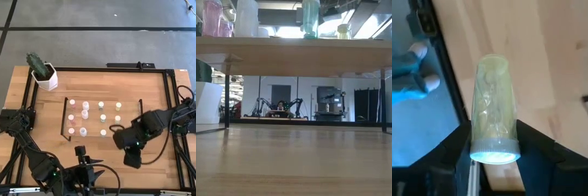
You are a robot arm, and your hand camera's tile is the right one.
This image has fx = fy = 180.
**Please estimate the real-world length of the pale yellow-green medicine bottle at pixel x=494, y=111, taking its longest visible dimension.**
2.7 inches

**For a two-finger grasp, how wide is the pale yellow-green medicine bottle at pixel x=494, y=111?**
1.0 inches

**how far away is the pale yellow-green medicine bottle at pixel x=494, y=111 from the camera in this shot**
3.7 inches

